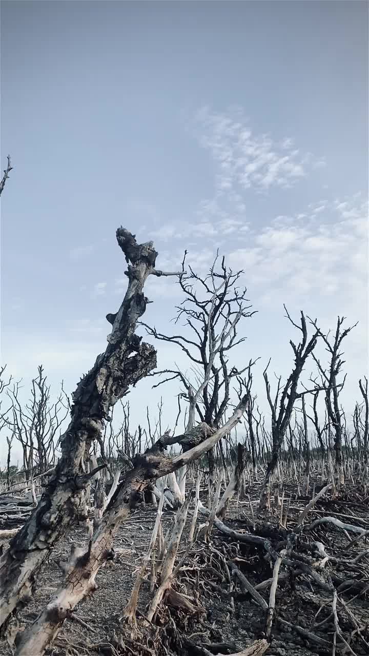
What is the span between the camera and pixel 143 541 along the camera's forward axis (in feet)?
20.6

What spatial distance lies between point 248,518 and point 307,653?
247 centimetres

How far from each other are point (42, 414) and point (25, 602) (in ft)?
32.5

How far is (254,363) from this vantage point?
10.6m

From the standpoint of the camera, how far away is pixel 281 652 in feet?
12.6

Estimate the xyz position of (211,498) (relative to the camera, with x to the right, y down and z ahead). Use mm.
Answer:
(463, 2879, 7141)

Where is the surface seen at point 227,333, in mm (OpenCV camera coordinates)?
(1012, 139, 9992)

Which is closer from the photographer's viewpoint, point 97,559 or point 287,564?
point 97,559

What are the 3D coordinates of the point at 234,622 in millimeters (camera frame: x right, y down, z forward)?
(522, 3047, 4367)

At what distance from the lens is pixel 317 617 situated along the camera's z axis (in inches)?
177

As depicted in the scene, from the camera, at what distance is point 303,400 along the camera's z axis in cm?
1180

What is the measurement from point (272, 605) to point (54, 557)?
2791 millimetres

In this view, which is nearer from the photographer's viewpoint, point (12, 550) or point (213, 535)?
point (12, 550)

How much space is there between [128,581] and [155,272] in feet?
11.5

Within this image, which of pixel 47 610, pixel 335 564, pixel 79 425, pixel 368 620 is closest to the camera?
pixel 47 610

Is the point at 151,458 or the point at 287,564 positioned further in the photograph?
the point at 287,564

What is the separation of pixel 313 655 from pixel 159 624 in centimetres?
143

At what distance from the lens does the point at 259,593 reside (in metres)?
4.72

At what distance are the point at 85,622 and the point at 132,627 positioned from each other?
18.7 inches

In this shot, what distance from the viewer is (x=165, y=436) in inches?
146

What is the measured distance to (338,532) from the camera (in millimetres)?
6824

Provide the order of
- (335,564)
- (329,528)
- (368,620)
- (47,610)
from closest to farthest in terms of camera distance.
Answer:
(47,610) → (368,620) → (335,564) → (329,528)

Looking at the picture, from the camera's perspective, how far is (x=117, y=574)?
501 centimetres
